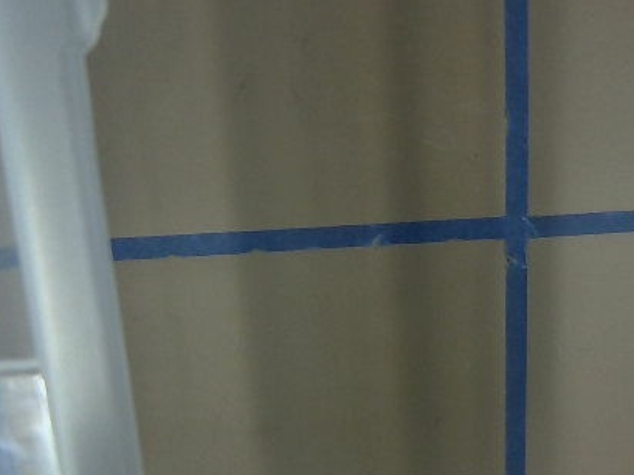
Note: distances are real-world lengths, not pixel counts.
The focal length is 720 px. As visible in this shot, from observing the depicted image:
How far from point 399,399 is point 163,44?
18.8 cm

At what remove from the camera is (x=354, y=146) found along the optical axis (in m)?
0.305

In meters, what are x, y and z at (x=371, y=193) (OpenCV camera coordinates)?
(0.024, -0.019, 0.310)

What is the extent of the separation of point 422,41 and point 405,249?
90mm

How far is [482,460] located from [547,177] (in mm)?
141

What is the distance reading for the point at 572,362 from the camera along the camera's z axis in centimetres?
32.9

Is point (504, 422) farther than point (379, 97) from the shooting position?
Yes

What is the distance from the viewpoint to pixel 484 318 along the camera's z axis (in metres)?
0.324

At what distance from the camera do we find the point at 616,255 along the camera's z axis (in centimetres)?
31.5

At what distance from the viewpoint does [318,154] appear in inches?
12.07

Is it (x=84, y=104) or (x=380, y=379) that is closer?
(x=84, y=104)

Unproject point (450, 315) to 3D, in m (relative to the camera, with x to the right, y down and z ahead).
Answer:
(0.061, 0.036, 0.324)

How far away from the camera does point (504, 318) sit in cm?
32.4

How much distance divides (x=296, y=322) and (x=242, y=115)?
9.5cm

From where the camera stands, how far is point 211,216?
31.5cm

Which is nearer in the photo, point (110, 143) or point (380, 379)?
point (110, 143)

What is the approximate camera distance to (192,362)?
13.12 inches

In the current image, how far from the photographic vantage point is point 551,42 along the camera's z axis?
0.955 ft

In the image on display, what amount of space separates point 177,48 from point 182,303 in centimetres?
10.9

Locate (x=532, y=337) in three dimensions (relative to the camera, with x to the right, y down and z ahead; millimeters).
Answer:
(100, 47, 326)

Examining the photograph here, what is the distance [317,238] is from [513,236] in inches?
3.45
